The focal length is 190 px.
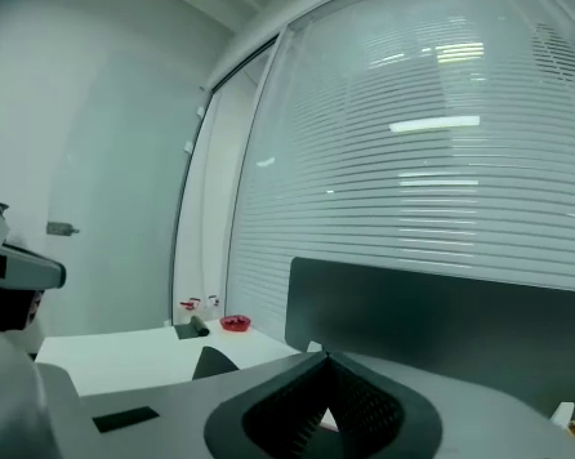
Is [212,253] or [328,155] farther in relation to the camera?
[212,253]

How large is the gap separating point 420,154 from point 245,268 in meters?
0.65

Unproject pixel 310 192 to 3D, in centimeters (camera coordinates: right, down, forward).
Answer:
(6.2, -10.5, 55.3)

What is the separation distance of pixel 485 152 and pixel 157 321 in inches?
79.73

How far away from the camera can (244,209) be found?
78.0cm

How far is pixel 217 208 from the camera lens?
1992 millimetres

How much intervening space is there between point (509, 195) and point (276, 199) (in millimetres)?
612

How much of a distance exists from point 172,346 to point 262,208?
50.0 centimetres

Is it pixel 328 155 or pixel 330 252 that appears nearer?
pixel 330 252

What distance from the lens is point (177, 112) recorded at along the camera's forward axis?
59.90 inches

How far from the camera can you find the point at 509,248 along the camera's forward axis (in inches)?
7.94

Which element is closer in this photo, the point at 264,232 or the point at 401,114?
the point at 401,114

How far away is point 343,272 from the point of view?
15.48 inches

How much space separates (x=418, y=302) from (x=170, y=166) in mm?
1823

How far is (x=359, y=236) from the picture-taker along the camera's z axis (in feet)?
1.39

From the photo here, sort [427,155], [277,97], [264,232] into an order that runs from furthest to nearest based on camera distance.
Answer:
[277,97], [264,232], [427,155]

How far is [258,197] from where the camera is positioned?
725 mm

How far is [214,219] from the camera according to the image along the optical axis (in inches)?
78.08

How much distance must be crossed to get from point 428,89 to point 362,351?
0.63m

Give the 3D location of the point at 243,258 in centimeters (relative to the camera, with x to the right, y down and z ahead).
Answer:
(-16.7, 10.6, 73.5)

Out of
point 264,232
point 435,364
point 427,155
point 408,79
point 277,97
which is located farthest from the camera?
point 277,97

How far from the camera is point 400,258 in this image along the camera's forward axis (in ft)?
1.14

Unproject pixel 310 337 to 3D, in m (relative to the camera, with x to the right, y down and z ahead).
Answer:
(0.046, 0.257, 0.424)
